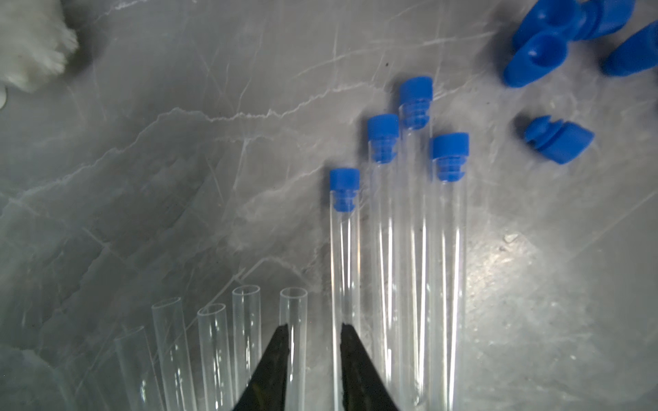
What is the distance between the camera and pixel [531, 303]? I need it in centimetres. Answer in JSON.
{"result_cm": 11.3}
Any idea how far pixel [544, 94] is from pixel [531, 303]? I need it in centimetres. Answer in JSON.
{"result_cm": 9.6}
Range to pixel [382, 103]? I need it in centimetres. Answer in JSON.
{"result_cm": 12.4}
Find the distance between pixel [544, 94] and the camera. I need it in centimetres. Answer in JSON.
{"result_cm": 11.2}
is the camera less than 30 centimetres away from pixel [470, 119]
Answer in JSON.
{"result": true}
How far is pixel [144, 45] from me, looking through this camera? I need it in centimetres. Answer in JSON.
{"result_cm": 14.7}
